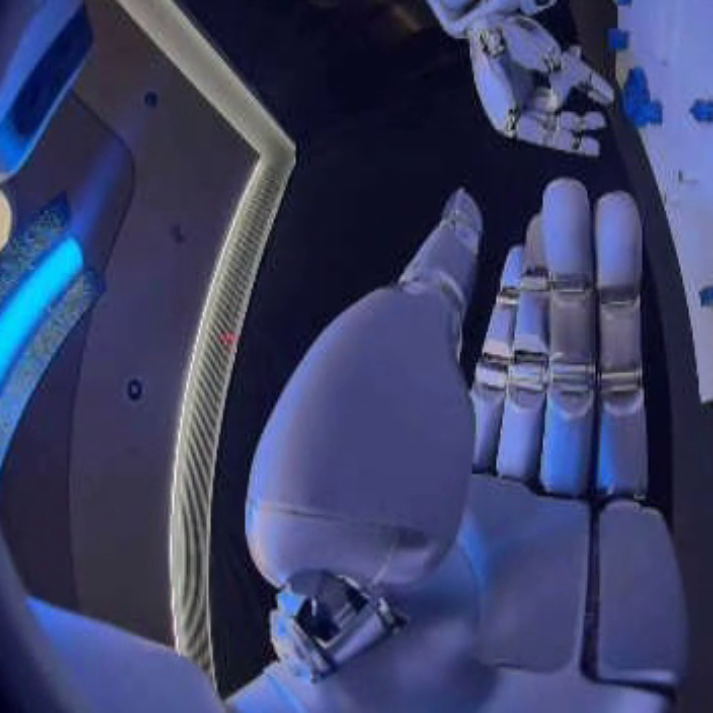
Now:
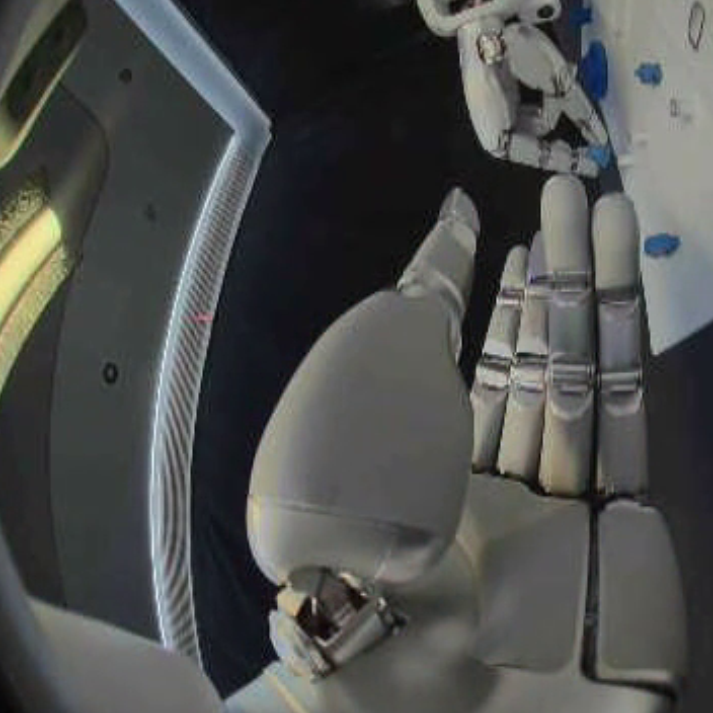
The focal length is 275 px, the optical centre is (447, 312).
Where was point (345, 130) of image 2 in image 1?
[370, 154]
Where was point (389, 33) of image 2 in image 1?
[413, 56]
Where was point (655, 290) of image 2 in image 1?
[707, 339]
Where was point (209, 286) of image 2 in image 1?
[236, 306]
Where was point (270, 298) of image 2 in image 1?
[296, 322]
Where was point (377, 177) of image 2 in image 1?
[404, 202]
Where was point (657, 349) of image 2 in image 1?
[706, 397]
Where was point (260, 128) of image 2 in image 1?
[285, 152]
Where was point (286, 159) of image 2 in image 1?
[312, 182]
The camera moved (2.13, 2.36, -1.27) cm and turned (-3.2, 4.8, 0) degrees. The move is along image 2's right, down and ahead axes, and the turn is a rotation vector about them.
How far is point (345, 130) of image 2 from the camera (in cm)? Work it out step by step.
Same point in image 1: (370, 154)
Lens distortion: too large to triangulate
Estimated depth ≈ 116.4 cm
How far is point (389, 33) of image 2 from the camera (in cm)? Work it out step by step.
Same point in image 1: (413, 56)
Lens distortion: too large to triangulate
Estimated depth ≈ 106.9 cm
